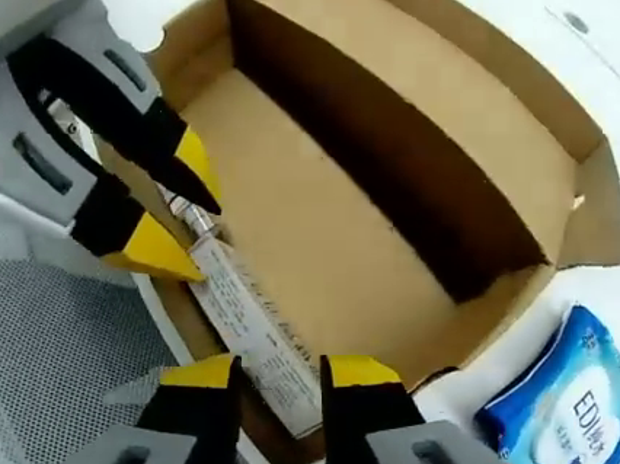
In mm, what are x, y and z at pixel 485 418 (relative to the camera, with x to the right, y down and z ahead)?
(122, 126, 154)

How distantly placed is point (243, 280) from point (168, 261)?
53 millimetres

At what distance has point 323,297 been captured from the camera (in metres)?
0.206

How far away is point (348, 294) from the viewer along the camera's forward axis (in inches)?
7.99

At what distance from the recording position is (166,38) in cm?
19.1

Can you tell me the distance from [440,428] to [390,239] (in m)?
0.155

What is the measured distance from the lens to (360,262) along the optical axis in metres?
0.206

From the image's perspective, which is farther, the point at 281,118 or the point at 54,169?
the point at 281,118

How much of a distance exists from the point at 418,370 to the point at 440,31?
0.891ft

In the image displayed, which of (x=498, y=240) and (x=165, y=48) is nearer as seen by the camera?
(x=498, y=240)

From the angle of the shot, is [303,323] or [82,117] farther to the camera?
[303,323]

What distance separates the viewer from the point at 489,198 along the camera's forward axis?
125 millimetres

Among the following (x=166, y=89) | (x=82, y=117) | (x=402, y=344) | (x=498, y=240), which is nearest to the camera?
(x=82, y=117)

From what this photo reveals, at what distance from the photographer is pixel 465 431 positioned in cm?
16.5

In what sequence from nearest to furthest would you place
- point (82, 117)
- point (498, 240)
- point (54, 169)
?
point (54, 169)
point (82, 117)
point (498, 240)

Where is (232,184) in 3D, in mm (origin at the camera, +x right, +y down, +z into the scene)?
(-62, -38, 237)

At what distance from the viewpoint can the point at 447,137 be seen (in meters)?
0.127

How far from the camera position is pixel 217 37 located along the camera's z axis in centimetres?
22.3

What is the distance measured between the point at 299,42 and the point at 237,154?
10.6cm

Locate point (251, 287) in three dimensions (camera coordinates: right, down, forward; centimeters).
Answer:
(-3.2, 3.1, 16.5)

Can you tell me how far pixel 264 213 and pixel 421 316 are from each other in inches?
5.31

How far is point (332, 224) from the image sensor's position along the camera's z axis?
215mm

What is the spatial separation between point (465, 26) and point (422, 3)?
47 mm
